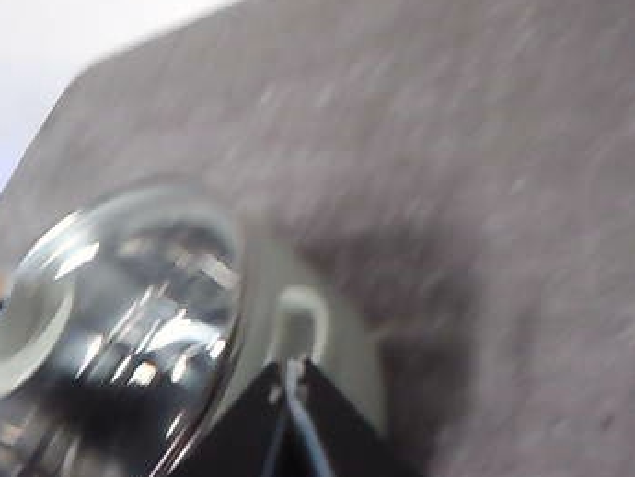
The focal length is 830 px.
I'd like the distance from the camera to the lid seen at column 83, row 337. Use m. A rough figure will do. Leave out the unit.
0.49
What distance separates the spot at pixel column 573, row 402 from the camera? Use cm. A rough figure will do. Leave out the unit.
40
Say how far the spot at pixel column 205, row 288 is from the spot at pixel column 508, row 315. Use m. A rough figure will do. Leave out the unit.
0.17
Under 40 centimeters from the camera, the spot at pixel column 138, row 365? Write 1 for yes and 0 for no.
0
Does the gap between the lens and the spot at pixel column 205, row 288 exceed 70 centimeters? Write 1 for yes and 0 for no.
0
